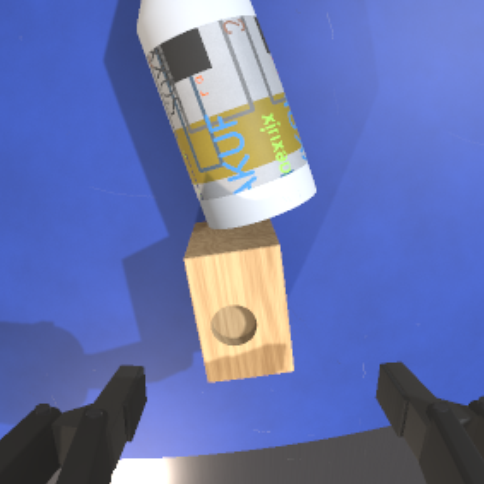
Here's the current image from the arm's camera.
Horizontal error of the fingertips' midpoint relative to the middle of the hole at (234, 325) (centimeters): 1.0
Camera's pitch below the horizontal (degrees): 74
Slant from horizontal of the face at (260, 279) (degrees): 0
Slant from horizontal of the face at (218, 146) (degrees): 20
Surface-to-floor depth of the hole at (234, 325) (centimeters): 0.8
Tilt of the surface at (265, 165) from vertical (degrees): 75
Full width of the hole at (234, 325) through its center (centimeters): 2.1
